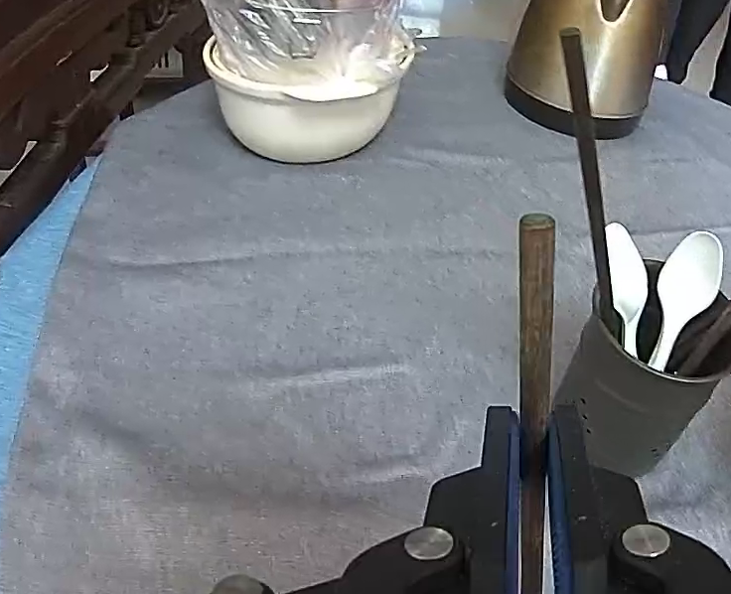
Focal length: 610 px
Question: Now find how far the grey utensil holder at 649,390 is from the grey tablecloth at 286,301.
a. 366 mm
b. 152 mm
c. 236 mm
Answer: c.

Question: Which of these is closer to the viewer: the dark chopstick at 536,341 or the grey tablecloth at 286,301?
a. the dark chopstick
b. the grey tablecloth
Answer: a.

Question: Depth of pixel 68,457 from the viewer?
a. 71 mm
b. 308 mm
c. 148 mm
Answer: b.

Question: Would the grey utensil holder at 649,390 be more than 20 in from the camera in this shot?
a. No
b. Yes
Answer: a.

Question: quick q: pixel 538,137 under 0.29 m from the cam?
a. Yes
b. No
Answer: b.

